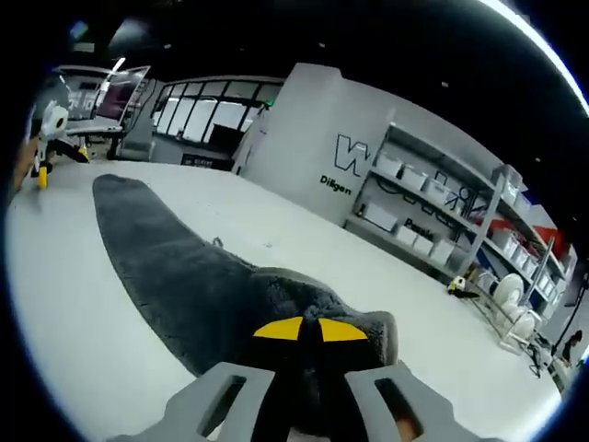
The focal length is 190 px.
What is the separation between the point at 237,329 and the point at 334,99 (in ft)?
9.565

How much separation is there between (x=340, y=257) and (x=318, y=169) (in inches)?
87.45

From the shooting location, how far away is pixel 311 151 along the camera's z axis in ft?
8.348

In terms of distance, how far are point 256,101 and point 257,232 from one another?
384.0 centimetres

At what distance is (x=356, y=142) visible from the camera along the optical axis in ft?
7.840

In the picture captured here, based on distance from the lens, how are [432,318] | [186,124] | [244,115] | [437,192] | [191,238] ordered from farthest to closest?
1. [186,124]
2. [244,115]
3. [437,192]
4. [432,318]
5. [191,238]

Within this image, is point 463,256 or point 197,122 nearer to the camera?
point 463,256

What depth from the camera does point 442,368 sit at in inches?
8.61

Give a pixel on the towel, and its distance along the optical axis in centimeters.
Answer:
(183,266), 22.1 centimeters

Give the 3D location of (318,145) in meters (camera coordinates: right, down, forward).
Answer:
(0.188, -1.170, 2.509)

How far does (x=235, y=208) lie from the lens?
55.8 centimetres

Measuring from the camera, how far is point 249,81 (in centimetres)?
311.5

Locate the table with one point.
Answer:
(75, 314)

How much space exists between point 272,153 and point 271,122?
18.88 inches

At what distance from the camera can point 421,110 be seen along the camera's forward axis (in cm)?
201.7

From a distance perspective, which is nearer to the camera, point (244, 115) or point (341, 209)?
point (341, 209)

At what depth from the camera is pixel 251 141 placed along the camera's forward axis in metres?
2.411

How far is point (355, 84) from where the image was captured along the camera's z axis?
2177 millimetres

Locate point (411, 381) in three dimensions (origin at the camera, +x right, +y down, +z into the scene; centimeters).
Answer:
(4.3, 6.1, 5.1)
